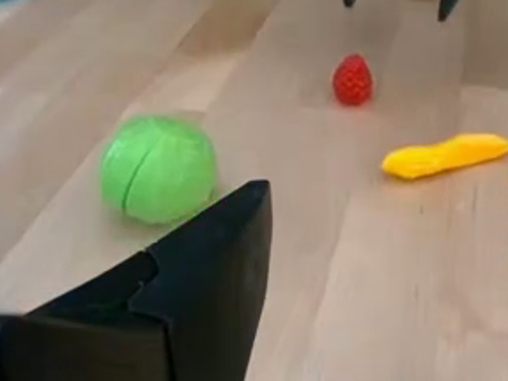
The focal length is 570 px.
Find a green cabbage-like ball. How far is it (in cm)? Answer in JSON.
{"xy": [160, 160], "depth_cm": 24.2}
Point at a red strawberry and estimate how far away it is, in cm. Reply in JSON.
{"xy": [353, 82], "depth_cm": 32.3}
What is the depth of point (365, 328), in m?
0.22
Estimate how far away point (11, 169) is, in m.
0.29
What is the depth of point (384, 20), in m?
0.41
